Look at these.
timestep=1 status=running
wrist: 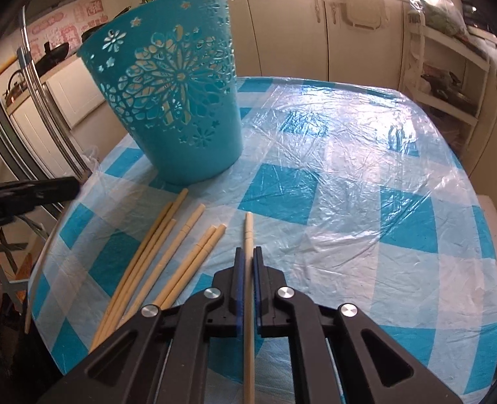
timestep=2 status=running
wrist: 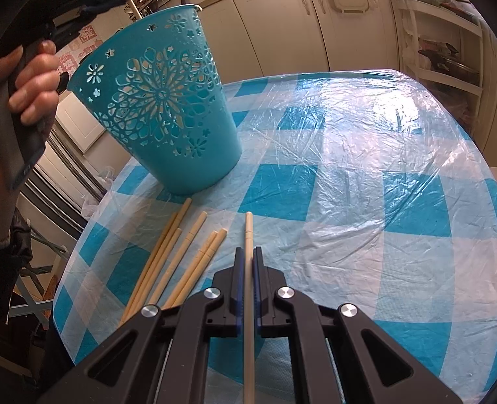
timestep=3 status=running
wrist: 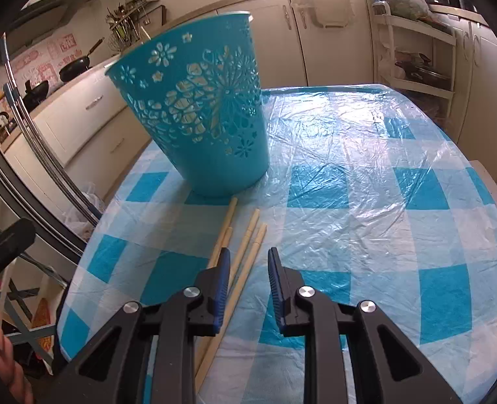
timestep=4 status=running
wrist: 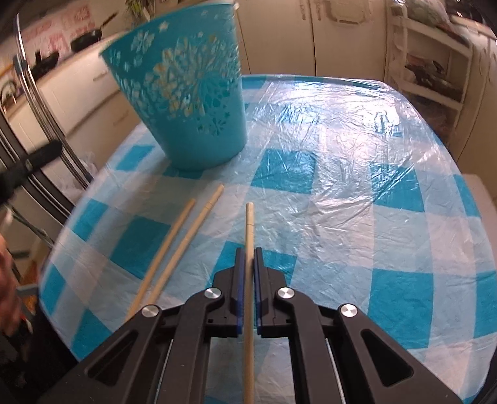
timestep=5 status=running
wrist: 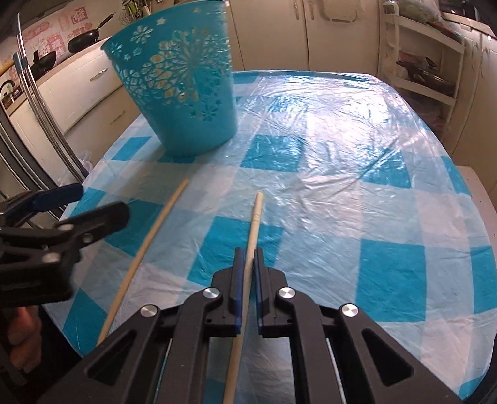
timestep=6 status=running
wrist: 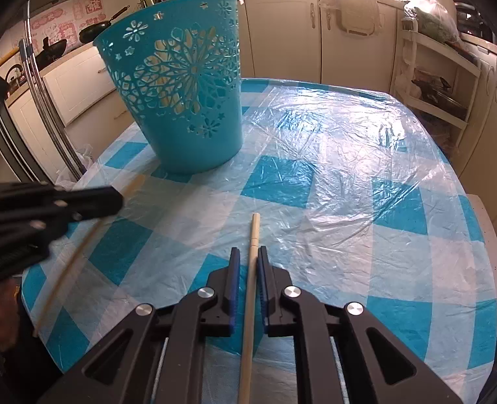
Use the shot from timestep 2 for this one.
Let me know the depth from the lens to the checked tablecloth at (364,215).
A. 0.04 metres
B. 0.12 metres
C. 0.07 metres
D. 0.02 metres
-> B
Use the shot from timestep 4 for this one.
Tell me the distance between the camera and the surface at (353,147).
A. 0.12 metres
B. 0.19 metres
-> B
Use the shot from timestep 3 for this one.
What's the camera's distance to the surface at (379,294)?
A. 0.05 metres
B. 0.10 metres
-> B
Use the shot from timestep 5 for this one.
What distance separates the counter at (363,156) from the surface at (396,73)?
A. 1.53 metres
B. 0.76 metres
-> B
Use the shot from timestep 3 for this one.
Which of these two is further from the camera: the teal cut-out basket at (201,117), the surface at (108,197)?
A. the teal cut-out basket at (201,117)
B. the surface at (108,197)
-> B
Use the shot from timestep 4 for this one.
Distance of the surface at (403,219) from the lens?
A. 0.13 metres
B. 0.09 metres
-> A
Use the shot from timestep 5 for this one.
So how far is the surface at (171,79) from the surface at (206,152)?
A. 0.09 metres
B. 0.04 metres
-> A
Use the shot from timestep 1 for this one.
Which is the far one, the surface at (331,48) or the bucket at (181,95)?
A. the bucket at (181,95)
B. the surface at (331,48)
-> B
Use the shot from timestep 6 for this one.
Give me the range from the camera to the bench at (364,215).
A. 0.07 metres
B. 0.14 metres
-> B
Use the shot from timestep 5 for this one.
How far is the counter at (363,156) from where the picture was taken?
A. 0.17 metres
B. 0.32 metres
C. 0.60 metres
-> A
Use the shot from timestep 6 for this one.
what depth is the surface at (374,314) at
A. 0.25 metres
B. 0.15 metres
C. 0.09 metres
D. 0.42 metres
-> C
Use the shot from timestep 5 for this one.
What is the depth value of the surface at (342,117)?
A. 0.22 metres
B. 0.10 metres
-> A
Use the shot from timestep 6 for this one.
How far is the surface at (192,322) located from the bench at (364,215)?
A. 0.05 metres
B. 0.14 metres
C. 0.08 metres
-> B
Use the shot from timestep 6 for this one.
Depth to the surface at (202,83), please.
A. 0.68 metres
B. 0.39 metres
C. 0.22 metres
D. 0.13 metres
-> D
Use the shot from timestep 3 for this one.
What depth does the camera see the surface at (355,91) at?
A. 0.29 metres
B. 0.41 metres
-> A
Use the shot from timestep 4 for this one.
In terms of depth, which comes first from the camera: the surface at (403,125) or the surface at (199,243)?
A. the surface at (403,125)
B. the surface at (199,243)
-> B
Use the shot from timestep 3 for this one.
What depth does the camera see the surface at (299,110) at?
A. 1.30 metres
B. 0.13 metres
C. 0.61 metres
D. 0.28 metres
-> D
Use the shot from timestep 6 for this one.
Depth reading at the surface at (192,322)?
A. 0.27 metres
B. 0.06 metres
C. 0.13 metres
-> B
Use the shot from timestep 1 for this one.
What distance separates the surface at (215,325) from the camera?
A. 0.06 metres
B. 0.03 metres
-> A
